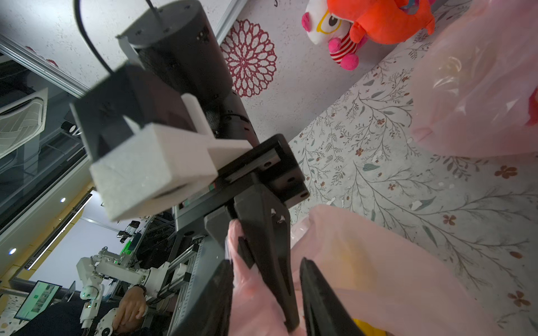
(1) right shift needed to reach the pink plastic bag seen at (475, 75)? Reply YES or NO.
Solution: YES
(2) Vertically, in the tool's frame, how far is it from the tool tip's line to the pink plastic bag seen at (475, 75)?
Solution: Up 3.1 inches
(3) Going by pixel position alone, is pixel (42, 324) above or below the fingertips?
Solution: Below
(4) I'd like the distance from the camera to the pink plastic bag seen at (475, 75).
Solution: 8.1 inches
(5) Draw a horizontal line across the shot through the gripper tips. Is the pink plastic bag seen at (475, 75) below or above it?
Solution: Above
